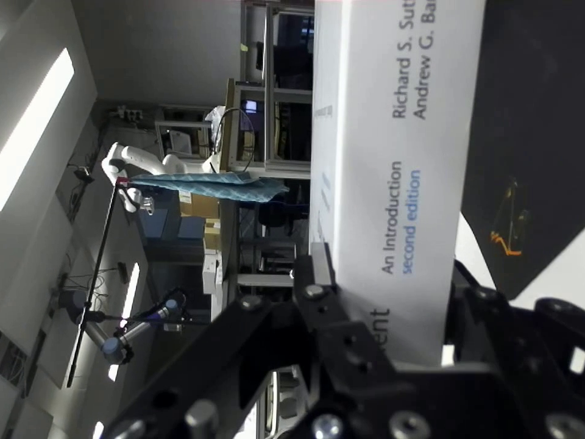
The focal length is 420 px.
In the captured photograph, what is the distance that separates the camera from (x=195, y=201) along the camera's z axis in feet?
11.006

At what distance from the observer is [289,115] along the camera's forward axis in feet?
9.930

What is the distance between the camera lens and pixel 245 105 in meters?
3.057

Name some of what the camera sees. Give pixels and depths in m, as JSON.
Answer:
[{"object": "thick white book", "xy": [403, 152], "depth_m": 0.117}]

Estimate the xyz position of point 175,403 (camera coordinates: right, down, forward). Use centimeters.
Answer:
(-2.3, 3.7, 8.4)

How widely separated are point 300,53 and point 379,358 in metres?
4.061

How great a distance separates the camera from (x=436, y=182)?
0.392 ft

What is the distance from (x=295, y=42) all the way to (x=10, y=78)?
234.2 cm

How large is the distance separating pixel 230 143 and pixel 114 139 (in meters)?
2.848

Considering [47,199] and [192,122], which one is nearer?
[47,199]

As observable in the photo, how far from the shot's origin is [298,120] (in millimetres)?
2981

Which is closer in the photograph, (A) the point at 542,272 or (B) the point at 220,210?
(A) the point at 542,272

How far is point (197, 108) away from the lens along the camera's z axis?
4.826 m

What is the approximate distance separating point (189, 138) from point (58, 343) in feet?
8.238

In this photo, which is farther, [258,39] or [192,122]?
[192,122]

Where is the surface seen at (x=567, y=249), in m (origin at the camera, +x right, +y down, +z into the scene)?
(0.198, 0.021, 0.300)

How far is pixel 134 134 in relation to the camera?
4860 mm

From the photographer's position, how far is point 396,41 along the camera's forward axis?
0.359 ft
